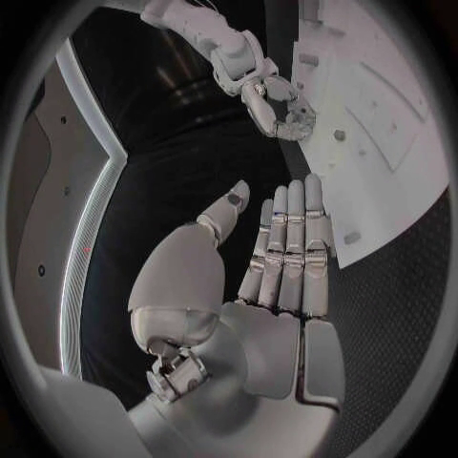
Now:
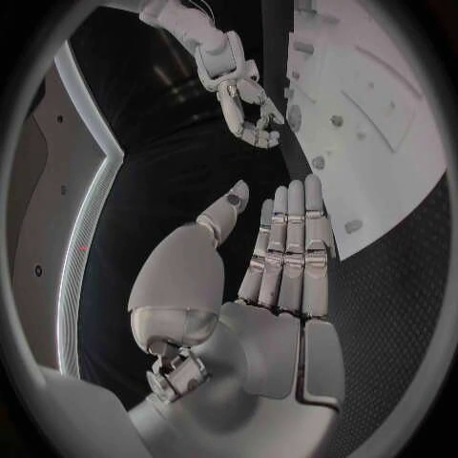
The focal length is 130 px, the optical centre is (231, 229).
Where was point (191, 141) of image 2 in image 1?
[194, 144]
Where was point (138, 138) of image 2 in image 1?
[141, 139]
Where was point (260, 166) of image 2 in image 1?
[262, 170]
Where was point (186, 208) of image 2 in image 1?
[189, 211]
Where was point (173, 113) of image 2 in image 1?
[176, 115]
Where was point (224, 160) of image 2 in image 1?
[227, 164]
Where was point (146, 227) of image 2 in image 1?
[149, 229]
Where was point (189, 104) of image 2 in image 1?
[192, 107]
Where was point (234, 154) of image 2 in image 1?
[237, 157]
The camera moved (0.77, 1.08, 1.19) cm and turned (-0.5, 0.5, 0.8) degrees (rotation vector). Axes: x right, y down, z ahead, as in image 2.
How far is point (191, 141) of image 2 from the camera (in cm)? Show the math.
Same point in image 1: (194, 144)
Lens distortion: too large to triangulate
Depth ≈ 112.4 cm
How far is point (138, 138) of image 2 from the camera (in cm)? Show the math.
Same point in image 1: (141, 139)
Lens distortion: too large to triangulate
Depth ≈ 117.6 cm
